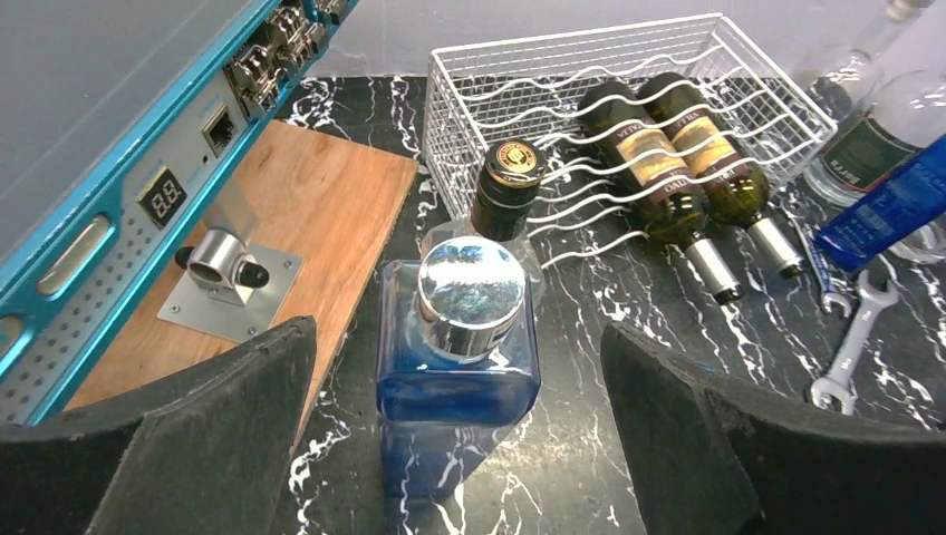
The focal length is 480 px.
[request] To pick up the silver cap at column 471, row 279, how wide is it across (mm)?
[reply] about 34 millimeters
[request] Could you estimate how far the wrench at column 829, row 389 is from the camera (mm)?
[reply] about 488 millimeters
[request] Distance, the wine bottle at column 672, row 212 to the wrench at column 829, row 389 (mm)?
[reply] about 241 millimeters
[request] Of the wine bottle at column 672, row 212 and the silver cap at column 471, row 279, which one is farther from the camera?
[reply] the wine bottle
